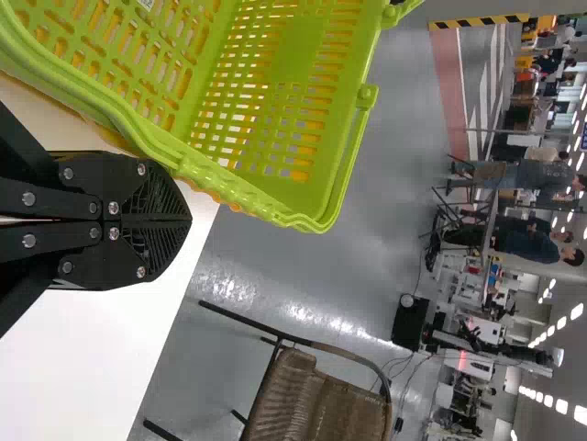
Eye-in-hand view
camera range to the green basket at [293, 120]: 0.35 metres
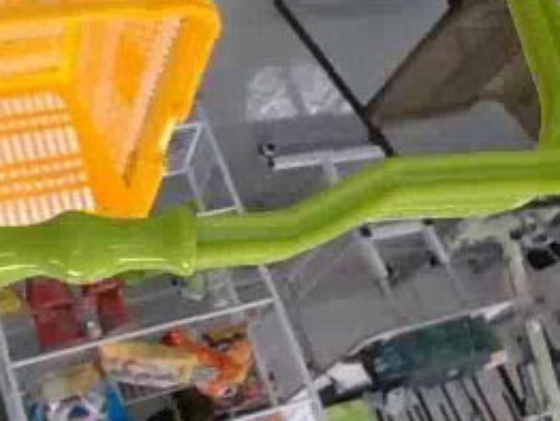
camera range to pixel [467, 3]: 1.77 metres
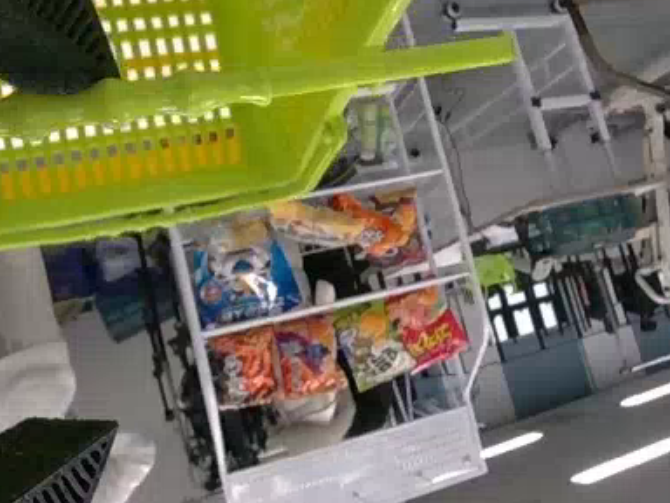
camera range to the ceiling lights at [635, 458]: 6.09 metres
